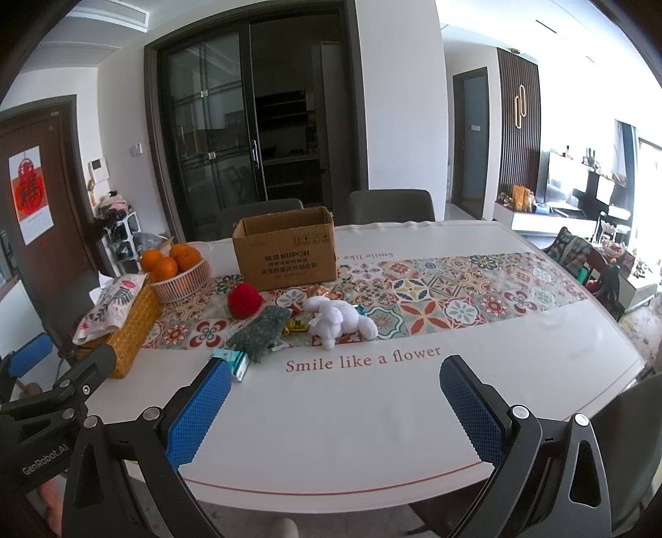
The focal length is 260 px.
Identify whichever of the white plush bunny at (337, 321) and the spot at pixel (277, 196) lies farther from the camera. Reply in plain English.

Between the white plush bunny at (337, 321) and the spot at pixel (277, 196), the one lying at greater depth is the spot at pixel (277, 196).

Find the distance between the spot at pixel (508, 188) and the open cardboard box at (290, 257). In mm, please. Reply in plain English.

In the real scene, the spot at pixel (508, 188) and the open cardboard box at (290, 257) are separated by 3023 mm, point to point.

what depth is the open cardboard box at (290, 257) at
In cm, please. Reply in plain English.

The open cardboard box at (290, 257) has a depth from the camera of 58.2 cm.

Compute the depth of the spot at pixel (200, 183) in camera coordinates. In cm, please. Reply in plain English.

From the viewpoint of this photo, the spot at pixel (200, 183) is 165.9 cm away.

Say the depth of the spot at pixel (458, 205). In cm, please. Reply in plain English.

Seen from the camera, the spot at pixel (458, 205) lies at a depth of 362.0 cm.

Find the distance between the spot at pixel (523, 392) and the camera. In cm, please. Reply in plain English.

The spot at pixel (523, 392) is at a depth of 31.9 cm.

